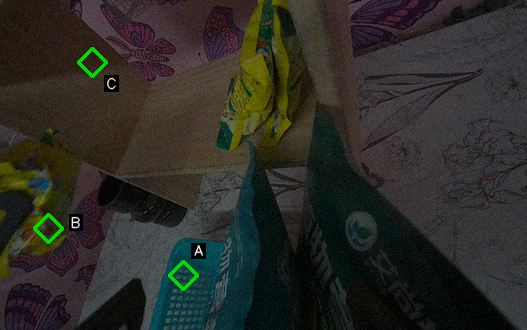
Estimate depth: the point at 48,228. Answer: 14.9cm
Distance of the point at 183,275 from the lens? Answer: 38.1cm
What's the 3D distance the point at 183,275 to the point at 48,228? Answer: 27.3cm
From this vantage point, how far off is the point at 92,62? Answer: 34.0cm
